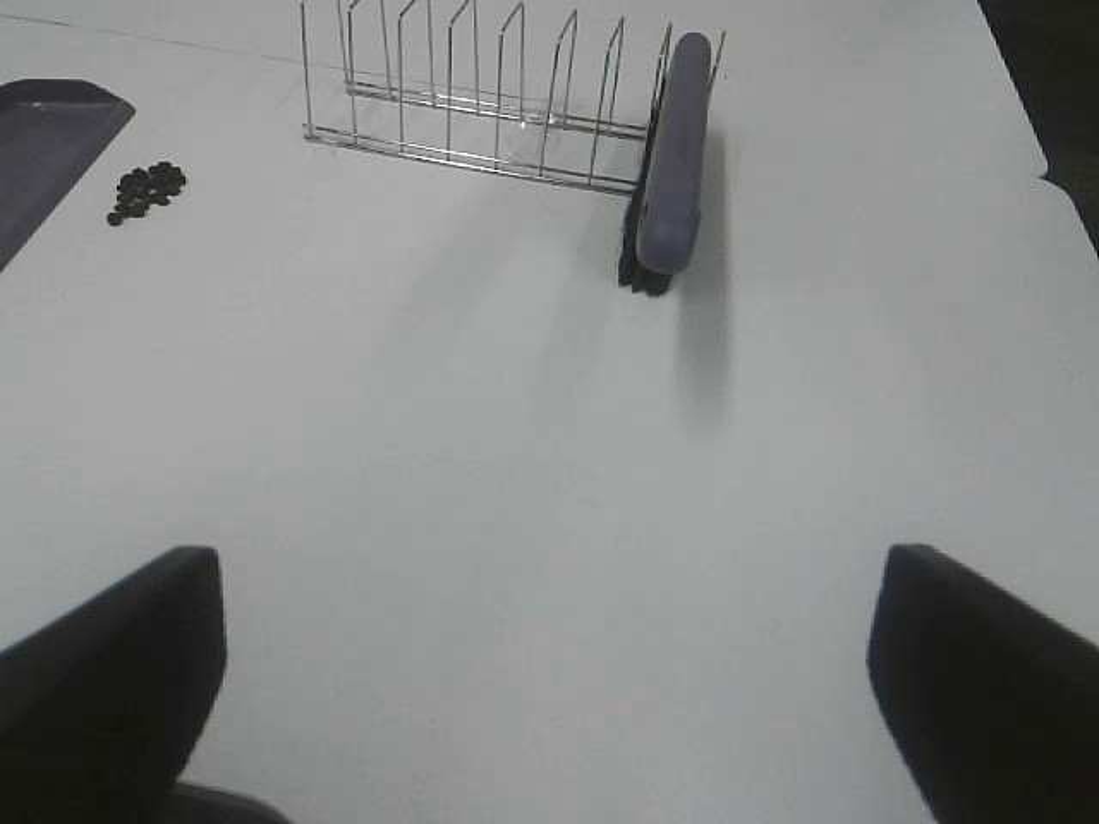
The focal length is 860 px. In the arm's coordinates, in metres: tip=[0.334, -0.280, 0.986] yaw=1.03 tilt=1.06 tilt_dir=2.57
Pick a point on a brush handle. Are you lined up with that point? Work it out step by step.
Brush handle: at (673, 184)
Going straight down, the gripper lands: below the image
Error right in the image ≈ 0.073 m
Error up in the image ≈ 0.279 m
Image right, in the arm's axes = (cos(yaw), sin(yaw)) = (cos(1.03), sin(1.03)) = (0.515, 0.857)
Image up, in the arm's axes = (-sin(yaw), cos(yaw)) = (-0.857, 0.515)
Move = error right · image right + error up · image up = 0.073 · (0.515, 0.857) + 0.279 · (-0.857, 0.515) = (-0.202, 0.206) m
Goal = tip + move = (0.334, -0.280) + (-0.202, 0.206) = (0.132, -0.074) m
Distance to move = √((-0.202)² + 0.206²) = 0.289 m
Lined up (within 0.02 m)? 0.289 ≥ 0.02, so no
